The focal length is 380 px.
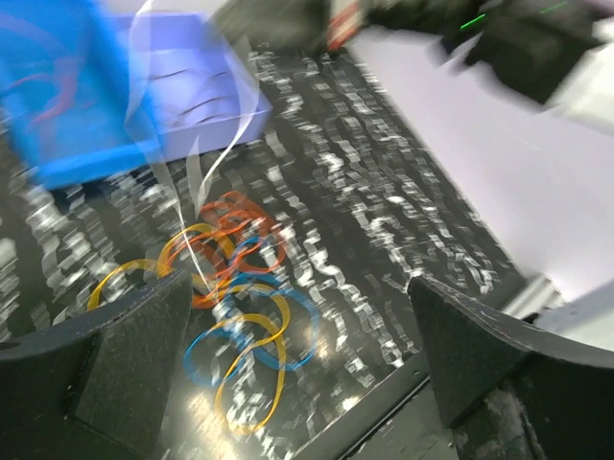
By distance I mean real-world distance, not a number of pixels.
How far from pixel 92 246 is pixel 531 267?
2.677 feet

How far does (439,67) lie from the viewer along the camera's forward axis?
0.788 m

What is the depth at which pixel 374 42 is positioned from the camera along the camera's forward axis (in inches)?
34.74

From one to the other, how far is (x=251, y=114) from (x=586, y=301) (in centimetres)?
49.9

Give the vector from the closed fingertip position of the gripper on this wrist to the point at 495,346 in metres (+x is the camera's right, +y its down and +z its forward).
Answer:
(0.046, 0.007, -0.062)

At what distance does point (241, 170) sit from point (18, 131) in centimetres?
28.7

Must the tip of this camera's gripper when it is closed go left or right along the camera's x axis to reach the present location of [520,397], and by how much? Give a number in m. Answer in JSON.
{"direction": "right", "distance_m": 0.046}

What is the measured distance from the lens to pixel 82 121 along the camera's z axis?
522 millimetres

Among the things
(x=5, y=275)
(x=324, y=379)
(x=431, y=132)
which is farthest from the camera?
(x=431, y=132)

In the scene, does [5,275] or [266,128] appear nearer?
[5,275]

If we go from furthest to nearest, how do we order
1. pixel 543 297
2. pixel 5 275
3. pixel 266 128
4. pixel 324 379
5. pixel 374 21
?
pixel 543 297, pixel 266 128, pixel 324 379, pixel 5 275, pixel 374 21

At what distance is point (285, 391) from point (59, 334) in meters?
0.425

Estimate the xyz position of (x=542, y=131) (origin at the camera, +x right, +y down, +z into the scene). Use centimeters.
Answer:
(43.5, -18.9, 68.8)

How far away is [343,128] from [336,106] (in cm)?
6.0

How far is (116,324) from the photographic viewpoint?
0.284 feet

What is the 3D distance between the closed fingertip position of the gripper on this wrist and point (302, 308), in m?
0.386

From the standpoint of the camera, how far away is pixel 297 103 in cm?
72.4

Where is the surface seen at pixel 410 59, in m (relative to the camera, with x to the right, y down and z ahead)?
(0.228, -0.389, 0.832)

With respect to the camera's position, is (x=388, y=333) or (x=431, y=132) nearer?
(x=388, y=333)

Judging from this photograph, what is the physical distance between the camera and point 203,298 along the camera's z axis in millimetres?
478

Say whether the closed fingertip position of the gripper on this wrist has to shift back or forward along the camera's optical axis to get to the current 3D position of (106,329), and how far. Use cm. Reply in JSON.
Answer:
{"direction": "back", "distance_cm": 6.6}

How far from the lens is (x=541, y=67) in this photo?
260 mm

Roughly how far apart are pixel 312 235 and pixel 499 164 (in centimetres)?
45.0

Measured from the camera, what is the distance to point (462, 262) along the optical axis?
2.298 feet

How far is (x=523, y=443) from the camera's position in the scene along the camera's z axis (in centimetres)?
7.7

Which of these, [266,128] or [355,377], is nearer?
[355,377]

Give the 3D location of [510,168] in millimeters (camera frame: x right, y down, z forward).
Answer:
(410, -132, 751)
